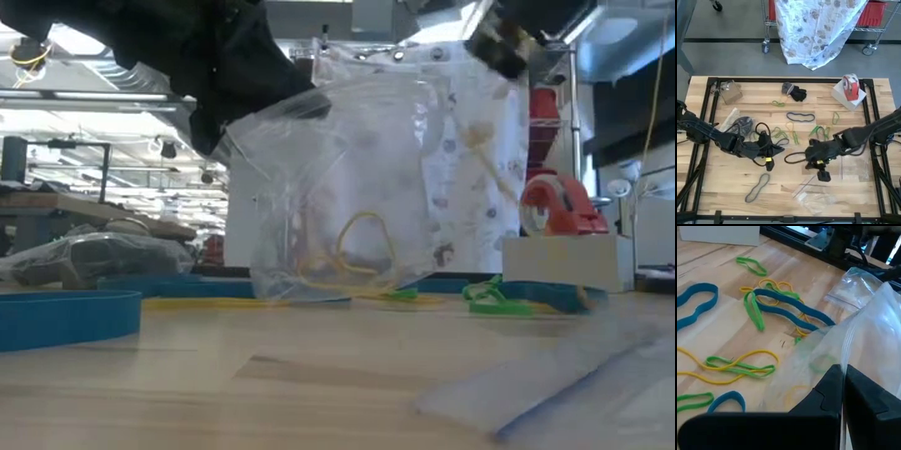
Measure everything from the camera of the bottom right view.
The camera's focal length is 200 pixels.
how much behind pixel (762, 347) is pixel (814, 236)
Use cm. No need to be exact. Digits only.
27
Now determine: pixel (735, 410) or pixel (723, 259), which is farther from the camera?
pixel (723, 259)
Camera-to-pixel (900, 289) range? Use cm. No need to be exact. Digits only.
47
How far away does pixel (835, 298) sit from the point where this was shot? Use cm. No need to be exact. Digits only.
41
Determine whether pixel (733, 255) is positioned at a distance of less than 30 centimetres from the camera. Answer yes or no.
no
